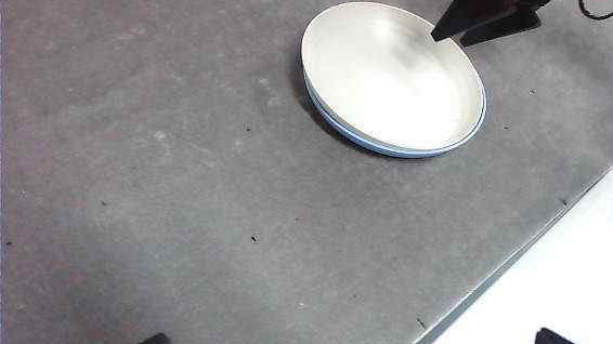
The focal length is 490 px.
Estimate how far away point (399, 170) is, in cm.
48.9
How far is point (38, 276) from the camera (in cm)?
36.4
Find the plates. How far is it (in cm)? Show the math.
Position in the image: (389, 75)
Edge pixels: (313, 19), (464, 142)
Apparent size = √((464 − 313)² + (142 − 19)²) = 195 px
Physical size ≈ 20.4 cm
Depth = focal length × physical size / apparent size = 490 × 20.4 / 195 = 51.3 cm
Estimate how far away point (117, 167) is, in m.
0.424
